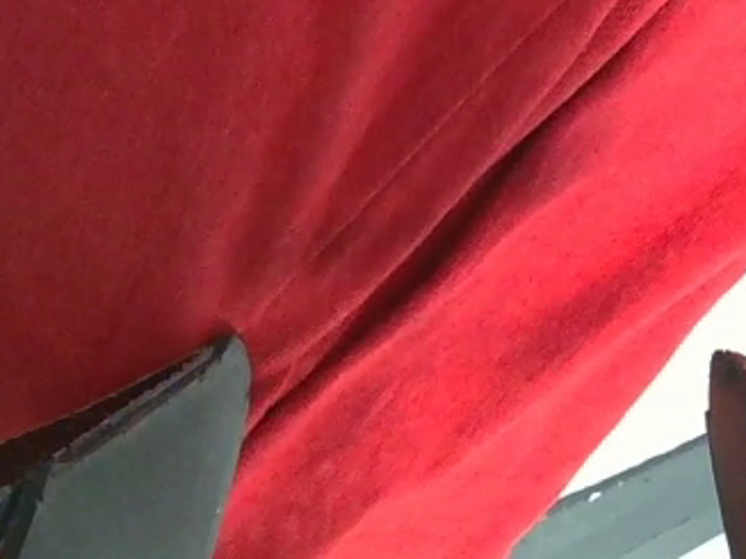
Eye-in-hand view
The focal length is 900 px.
The horizontal offset in the image from the tool tip to the red cloth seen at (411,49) is 0.9 centimeters left.
The fingertips would come level with the red cloth after a forward move of 2.6 centimeters.
